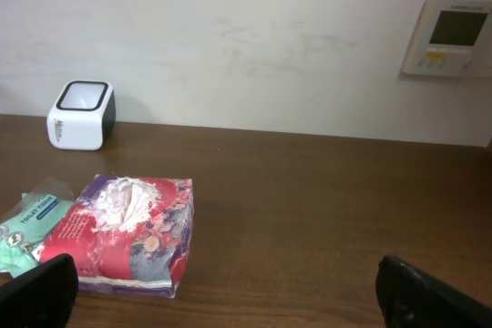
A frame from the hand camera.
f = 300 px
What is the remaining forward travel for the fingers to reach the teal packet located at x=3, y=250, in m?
0.130 m.
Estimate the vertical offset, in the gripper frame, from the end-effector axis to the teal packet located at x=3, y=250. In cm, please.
Down by 10.7 cm.
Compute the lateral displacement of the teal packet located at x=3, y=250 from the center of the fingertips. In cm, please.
Left by 19.5 cm.
